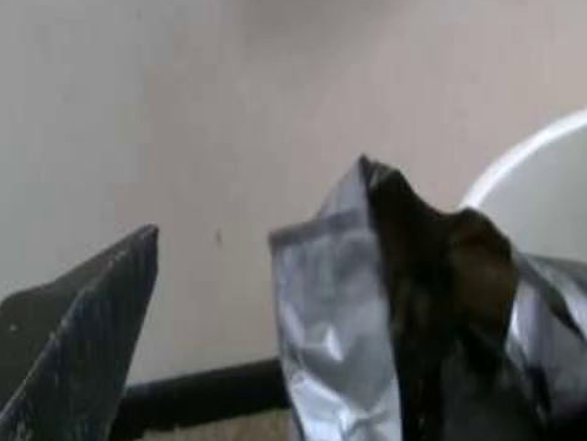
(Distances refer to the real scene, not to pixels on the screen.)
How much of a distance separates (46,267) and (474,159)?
37.1cm

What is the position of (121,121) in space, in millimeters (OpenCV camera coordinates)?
(-131, -57, 476)

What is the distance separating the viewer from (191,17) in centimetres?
44.2

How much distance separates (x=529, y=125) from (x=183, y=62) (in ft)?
0.912

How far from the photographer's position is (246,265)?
0.534 meters

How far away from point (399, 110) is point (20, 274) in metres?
0.339

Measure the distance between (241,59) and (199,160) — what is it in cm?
7.4

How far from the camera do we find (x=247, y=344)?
1.879 ft

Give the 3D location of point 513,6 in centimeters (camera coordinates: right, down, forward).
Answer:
(16.6, -12.1, 43.9)

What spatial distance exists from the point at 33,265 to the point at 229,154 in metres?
0.188

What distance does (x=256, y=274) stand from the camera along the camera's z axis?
538 mm

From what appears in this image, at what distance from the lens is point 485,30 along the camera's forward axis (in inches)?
17.56

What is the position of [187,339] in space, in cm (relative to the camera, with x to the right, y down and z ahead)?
(-9.7, 8.3, 56.9)

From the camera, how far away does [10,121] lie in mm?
476

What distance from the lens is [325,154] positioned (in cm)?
48.9

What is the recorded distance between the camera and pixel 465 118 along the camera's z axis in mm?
477

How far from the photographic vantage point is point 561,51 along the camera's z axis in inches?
17.85
